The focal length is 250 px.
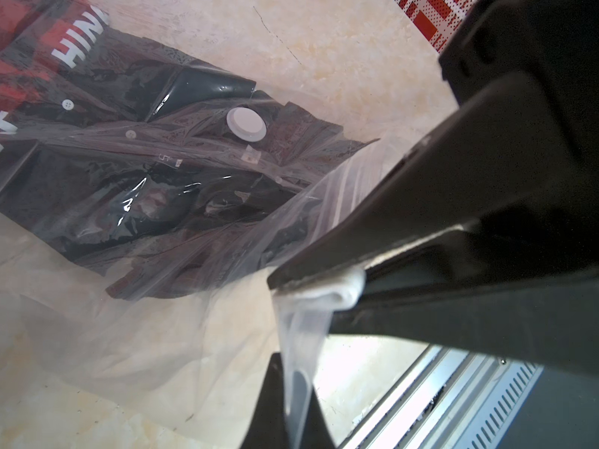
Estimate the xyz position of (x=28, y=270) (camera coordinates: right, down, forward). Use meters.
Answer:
(-0.278, 0.045, 0.242)

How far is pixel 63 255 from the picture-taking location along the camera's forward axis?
9.58 inches

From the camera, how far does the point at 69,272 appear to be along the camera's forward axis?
251 mm

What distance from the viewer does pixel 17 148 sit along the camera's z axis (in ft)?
0.80

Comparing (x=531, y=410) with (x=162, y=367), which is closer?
(x=162, y=367)

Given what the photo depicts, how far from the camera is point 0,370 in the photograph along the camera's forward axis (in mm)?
216

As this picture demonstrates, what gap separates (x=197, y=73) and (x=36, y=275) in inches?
11.53

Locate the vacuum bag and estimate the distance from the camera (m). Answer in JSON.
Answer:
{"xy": [155, 330], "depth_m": 0.259}

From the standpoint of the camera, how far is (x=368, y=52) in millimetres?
520

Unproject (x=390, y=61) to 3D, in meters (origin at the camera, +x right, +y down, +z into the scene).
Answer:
(0.186, -0.316, 0.532)

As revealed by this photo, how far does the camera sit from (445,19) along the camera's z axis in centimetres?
61.9

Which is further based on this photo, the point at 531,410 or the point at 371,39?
the point at 371,39

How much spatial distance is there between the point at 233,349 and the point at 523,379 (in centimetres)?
41.3

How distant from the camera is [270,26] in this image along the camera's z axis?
461 millimetres

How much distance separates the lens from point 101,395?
0.764 feet

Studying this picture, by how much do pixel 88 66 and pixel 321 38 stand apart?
0.39 m

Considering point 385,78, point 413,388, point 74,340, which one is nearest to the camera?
point 74,340

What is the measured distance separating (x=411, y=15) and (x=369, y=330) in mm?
848
